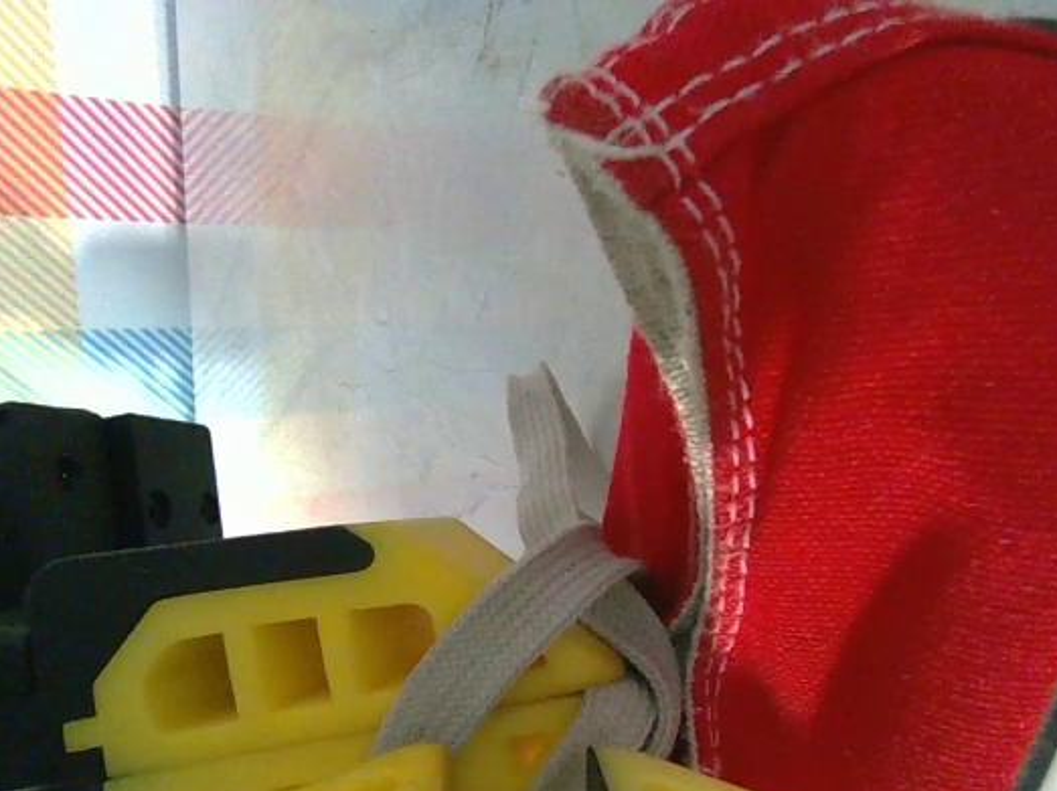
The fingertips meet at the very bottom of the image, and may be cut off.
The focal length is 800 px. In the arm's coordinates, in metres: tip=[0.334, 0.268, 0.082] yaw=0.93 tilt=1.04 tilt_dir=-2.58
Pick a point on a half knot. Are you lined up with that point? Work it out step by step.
Half knot: pixel (628, 684)
Going straight down, the gripper lands at: (519, 787)
Offset right in the picture ≈ -0.001 m
Offset up in the picture ≈ 0.009 m
Picture right, in the arm's axes = (cos(yaw), sin(yaw)) = (cos(0.93), sin(0.93)) = (0.598, 0.802)
Picture up, in the arm's axes = (-sin(yaw), cos(yaw)) = (-0.802, 0.598)
Move = offset right × picture right + offset up × picture up = -0.001 × (0.598, 0.802) + 0.009 × (-0.802, 0.598) = (-0.008, 0.005) m
Target = tip + move = (0.334, 0.268) + (-0.008, 0.005) = (0.326, 0.273) m
Distance to move = √((-0.008)² + 0.005²) = 0.009 m
Lined up (within 0.02 m)? 0.009 < 0.02, so yes
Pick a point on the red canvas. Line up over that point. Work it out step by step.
Red canvas: pixel (881, 446)
Going straight down, the gripper lands at: (519, 787)
Offset right in the picture ≈ 0.030 m
Offset up in the picture ≈ 0.041 m
Picture right, in the arm's axes = (cos(yaw), sin(yaw)) = (cos(0.93), sin(0.93)) = (0.598, 0.802)
Picture up, in the arm's axes = (-sin(yaw), cos(yaw)) = (-0.802, 0.598)
Move = offset right × picture right + offset up × picture up = 0.030 × (0.598, 0.802) + 0.041 × (-0.802, 0.598) = (-0.015, 0.049) m
Target = tip + move = (0.334, 0.268) + (-0.015, 0.049) = (0.319, 0.317) m
Distance to move = √((-0.015)² + 0.049²) = 0.051 m
Lined up already (within 0.02 m)? 0.051 ≥ 0.02, so no
